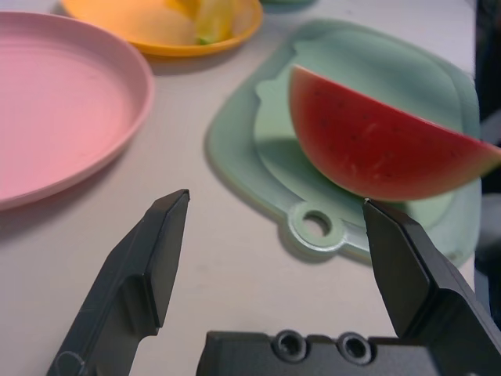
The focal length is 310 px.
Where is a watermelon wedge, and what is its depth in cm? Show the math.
Pixel: (383, 153)
Edges: (291, 115), (461, 184)
Size in pixels = sqrt((461 - 291)^2 + (184 - 115)^2) = 183 px
Physical size: about 10.5 cm
Depth = focal length * physical size / size in pixels = 310 * 10.5 / 183 = 17.8 cm
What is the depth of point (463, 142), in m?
0.160
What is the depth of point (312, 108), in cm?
18.8
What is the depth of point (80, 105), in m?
0.217
